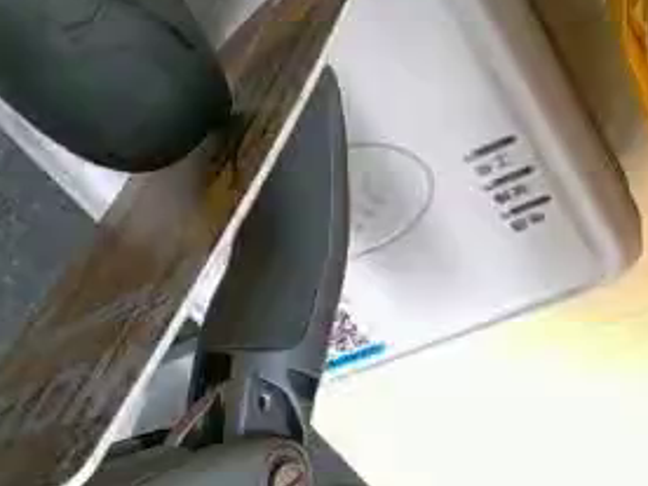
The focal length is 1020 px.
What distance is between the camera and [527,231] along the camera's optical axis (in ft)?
0.627

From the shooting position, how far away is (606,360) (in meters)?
0.265

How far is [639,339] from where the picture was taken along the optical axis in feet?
0.850

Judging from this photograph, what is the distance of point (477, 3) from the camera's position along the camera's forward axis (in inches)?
6.26

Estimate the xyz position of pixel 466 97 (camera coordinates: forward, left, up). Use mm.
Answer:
(169, -22, 24)

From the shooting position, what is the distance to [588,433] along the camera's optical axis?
0.946ft

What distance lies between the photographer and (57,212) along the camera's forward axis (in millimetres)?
1201

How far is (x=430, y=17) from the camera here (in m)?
0.159

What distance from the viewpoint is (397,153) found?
6.98 inches

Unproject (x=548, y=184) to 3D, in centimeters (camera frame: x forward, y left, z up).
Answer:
(18.3, -3.8, 1.0)

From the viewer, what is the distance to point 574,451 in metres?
0.294
